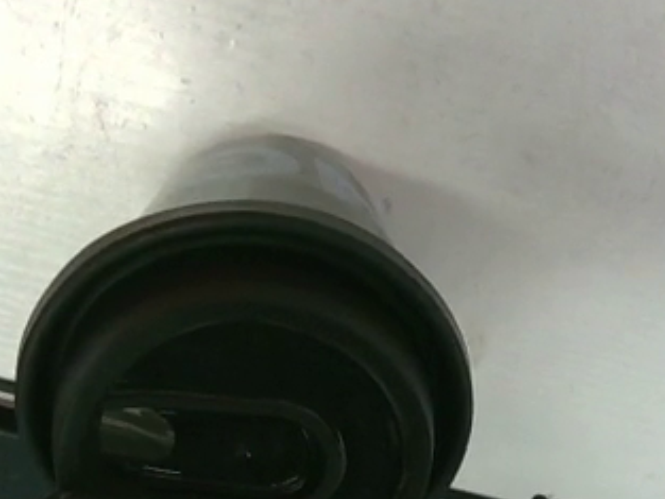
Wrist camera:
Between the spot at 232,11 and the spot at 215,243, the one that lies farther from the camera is the spot at 232,11.
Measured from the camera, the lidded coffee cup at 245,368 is 13.1cm away.
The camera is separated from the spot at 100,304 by 13.4cm.
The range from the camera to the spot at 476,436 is 28.4cm.
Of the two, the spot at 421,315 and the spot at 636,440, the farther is the spot at 636,440.
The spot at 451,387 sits 14.0cm from the camera.
